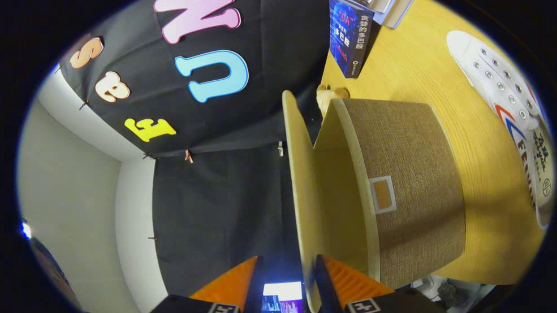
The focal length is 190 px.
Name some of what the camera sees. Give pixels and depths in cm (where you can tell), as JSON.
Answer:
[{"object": "brown fabric storage box", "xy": [414, 157], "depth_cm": 17.5}, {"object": "lit screen", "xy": [281, 307], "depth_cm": 69.5}, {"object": "white lace-up shoe", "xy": [516, 112]}, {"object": "wooden table", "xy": [431, 67]}]

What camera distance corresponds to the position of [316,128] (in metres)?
1.195

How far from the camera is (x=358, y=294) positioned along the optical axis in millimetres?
64

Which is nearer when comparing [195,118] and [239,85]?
[239,85]

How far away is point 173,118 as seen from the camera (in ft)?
3.226

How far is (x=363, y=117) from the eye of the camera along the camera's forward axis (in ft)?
0.639

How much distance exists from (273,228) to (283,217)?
10.0 centimetres

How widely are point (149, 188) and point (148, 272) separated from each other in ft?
2.661

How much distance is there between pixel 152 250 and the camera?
1001 millimetres

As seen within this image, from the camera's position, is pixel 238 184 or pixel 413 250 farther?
pixel 238 184

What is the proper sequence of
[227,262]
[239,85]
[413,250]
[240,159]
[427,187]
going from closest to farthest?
[413,250]
[427,187]
[239,85]
[227,262]
[240,159]

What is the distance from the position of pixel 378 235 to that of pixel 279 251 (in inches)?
38.43

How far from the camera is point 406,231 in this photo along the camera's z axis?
14.3 centimetres

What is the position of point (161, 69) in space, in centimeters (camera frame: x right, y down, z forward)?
(-52.8, -47.9, 62.5)

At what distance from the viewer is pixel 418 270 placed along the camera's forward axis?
0.121 m

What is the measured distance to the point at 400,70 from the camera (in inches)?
10.59

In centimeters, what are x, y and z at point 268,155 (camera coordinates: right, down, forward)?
(-6.8, -1.2, 123.1)

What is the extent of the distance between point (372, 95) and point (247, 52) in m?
0.535
